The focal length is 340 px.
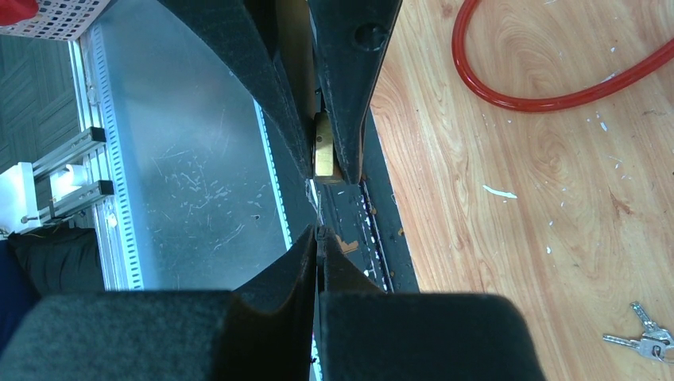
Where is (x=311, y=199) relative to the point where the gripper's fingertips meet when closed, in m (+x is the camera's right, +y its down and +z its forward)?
(-0.023, -0.005, 0.306)

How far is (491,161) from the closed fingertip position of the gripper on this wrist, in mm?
273

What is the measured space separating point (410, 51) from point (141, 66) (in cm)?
50.8

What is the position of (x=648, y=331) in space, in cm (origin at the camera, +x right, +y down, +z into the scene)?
(27.3, 12.4, 29.5)

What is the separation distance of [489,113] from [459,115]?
29 millimetres

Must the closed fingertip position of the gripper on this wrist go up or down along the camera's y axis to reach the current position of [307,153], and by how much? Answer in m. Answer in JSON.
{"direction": "up", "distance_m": 0.033}

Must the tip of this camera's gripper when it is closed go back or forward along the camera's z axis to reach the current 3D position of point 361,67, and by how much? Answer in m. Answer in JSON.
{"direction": "back", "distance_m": 0.059}

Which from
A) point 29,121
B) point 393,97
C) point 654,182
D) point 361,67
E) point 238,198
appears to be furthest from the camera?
point 29,121

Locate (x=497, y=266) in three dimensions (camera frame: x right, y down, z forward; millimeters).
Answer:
(170, 81, 353)

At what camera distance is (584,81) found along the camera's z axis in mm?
320

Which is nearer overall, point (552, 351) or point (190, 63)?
point (552, 351)

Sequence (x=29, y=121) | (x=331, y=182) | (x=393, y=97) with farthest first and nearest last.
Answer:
(x=29, y=121) → (x=393, y=97) → (x=331, y=182)

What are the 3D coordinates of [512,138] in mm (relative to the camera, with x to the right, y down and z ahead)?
(182, -51, 348)

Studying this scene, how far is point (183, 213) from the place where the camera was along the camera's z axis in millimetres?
571

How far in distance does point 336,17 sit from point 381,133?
0.34 meters

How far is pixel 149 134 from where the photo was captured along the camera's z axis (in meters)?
0.62

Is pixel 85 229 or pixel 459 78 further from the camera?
pixel 85 229

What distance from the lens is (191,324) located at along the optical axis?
3.2cm

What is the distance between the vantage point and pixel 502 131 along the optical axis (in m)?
0.35

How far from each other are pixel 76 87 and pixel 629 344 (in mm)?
997

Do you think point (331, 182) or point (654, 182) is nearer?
point (331, 182)

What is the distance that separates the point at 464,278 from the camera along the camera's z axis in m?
0.37

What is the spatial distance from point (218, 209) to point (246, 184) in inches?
2.76

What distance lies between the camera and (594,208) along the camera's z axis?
31.5 centimetres

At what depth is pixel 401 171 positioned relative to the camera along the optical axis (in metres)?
0.40

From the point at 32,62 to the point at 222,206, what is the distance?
3.12m

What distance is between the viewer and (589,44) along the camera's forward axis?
12.53 inches
